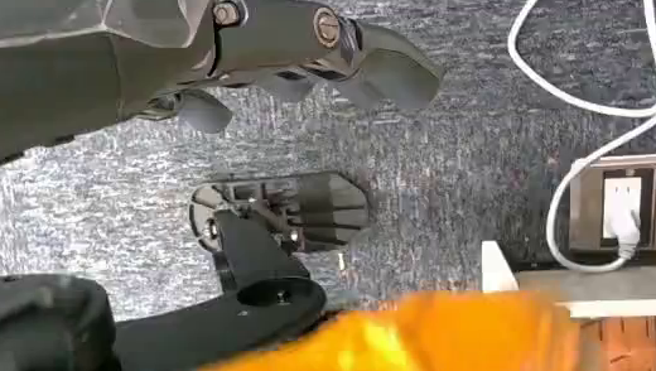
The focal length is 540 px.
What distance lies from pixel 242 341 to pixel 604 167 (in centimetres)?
51.1

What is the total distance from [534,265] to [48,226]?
2.223ft

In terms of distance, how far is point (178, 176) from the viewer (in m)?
0.727

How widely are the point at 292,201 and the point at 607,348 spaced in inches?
16.31

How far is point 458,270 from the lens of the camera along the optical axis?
68.3 centimetres

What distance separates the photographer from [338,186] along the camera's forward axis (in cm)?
67.9

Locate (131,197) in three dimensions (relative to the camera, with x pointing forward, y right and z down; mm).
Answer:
(746, -277, 17)

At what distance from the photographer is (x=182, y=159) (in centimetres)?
72.0

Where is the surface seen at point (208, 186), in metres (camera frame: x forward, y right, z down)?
(0.711, -0.159, 0.002)

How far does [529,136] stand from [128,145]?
511 millimetres

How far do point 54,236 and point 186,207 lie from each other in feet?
0.736

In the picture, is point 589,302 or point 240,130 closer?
point 589,302

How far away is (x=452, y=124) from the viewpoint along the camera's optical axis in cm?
64.7

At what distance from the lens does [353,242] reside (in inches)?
27.49

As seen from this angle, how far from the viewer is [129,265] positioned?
770 mm

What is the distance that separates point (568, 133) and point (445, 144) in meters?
0.133

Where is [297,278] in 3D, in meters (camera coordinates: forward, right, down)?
(0.344, -0.020, 0.060)

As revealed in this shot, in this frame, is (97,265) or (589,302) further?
(97,265)

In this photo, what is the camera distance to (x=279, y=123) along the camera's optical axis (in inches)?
27.03

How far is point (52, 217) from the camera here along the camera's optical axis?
2.546ft
